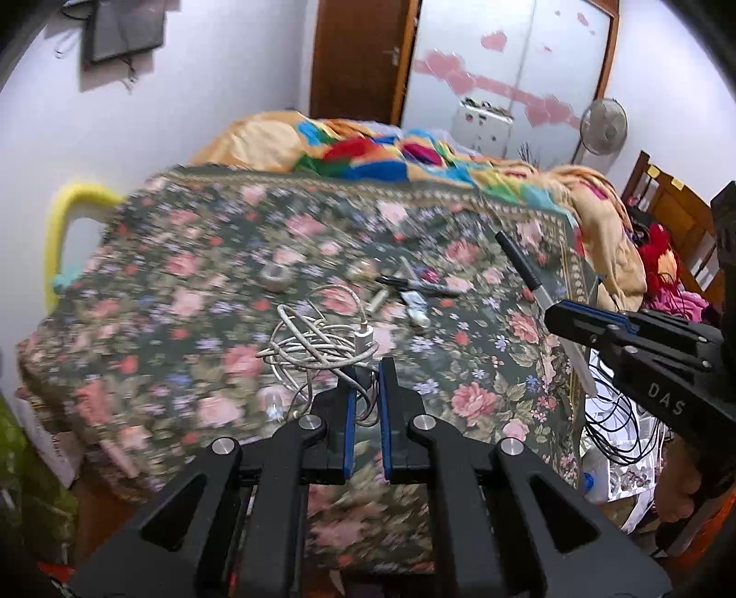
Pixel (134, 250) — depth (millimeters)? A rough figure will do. approximately 376mm
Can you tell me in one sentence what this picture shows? A gripper holds a bundle of pale cable over a surface covered with a dark floral cloth, in a room with colorful bedding, a fan and heart-decorated doors.
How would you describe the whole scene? A cluttered room has a surface draped in a dark floral cloth, with a tangled pale cable and a few small items on it. Colorful bedding is heaped behind it, near a fan and pale doors decorated with pink hearts. Black gripper jaws reach in from the bottom, and another black gripper marked DAS is held by a hand on the right.
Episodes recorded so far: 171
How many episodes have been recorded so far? So far, 171 episodes have been recorded.
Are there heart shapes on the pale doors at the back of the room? Yes, the pale doors are decorated with pink hearts.
